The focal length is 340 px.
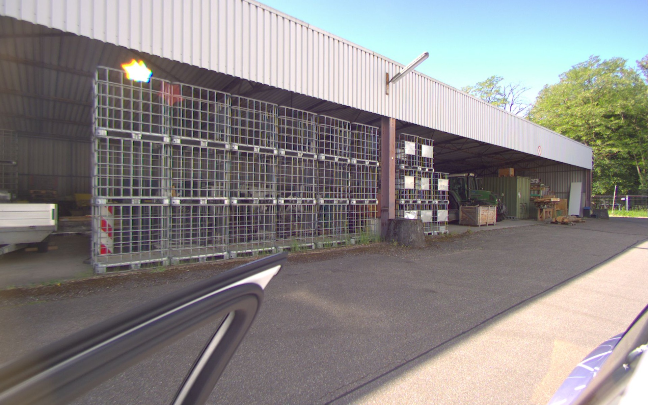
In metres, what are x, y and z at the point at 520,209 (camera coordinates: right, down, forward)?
(13.54, 0.68, 22.56)

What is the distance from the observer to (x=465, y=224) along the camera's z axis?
16.8m

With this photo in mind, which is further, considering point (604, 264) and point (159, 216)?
point (604, 264)

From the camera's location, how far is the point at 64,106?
12989 millimetres

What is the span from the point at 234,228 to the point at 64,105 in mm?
9890

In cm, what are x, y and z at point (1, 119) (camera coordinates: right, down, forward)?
(-1340, -322, 1411)

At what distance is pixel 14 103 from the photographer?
12.5m

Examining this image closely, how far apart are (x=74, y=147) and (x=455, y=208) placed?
2050cm

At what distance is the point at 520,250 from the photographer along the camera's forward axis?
9.35m

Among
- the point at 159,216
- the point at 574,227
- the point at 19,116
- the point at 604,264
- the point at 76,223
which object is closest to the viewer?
the point at 159,216

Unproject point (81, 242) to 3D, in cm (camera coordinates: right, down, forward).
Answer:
(-656, 118, 924)

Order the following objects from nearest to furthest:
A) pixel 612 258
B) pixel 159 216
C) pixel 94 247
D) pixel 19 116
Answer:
pixel 94 247 < pixel 159 216 < pixel 612 258 < pixel 19 116

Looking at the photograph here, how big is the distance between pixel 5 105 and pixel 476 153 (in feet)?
96.7

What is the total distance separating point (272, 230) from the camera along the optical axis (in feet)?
31.4

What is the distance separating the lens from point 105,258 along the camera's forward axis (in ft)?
21.2

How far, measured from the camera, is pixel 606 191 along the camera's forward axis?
116 feet

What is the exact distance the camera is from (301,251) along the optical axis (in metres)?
8.30

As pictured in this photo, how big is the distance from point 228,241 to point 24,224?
13.2 ft

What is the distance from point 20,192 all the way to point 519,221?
2523cm

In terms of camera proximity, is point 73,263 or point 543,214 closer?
point 73,263

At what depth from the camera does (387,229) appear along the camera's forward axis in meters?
10.4

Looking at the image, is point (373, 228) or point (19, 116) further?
point (19, 116)

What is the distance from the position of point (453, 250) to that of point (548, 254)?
2282mm
